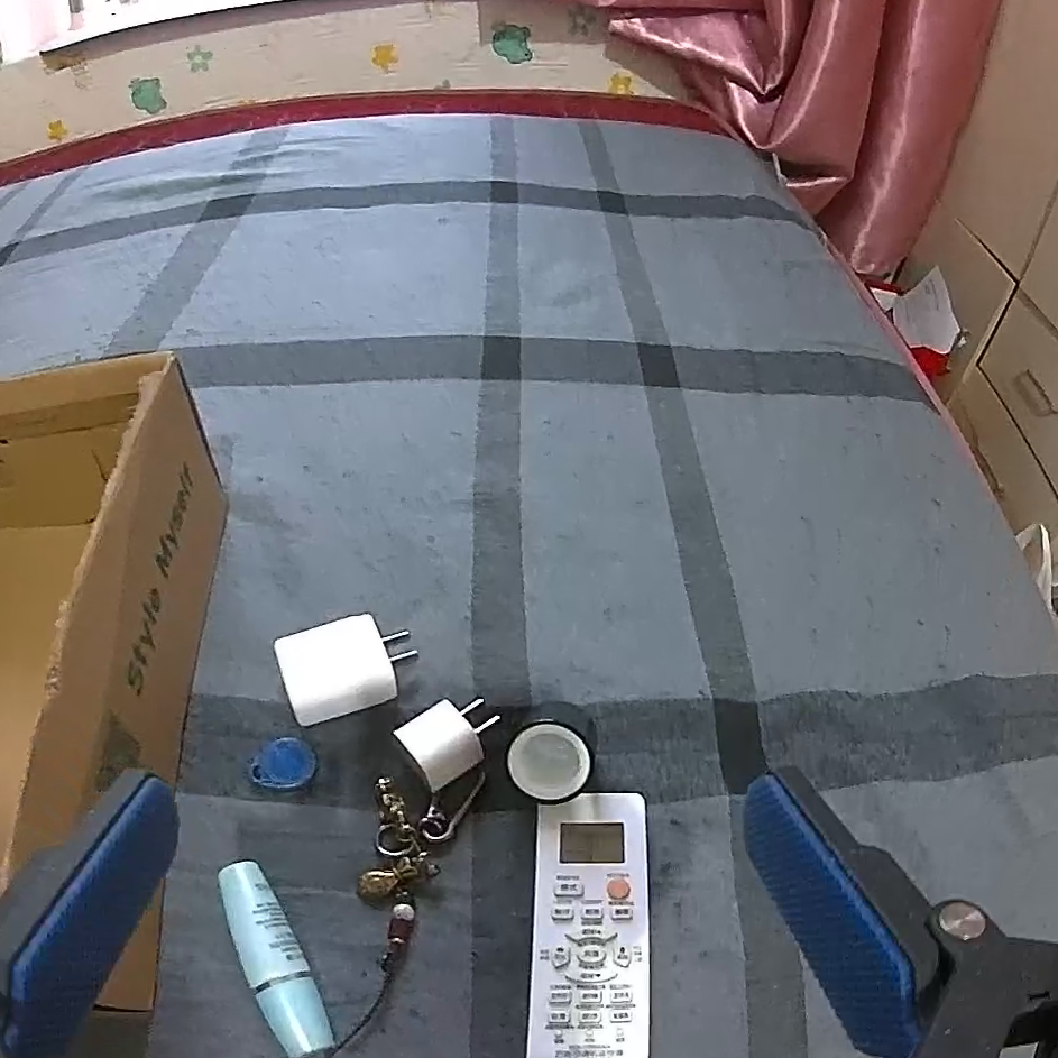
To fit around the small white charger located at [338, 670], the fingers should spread 5.3 cm.
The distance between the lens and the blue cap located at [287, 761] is 30.6 cm.
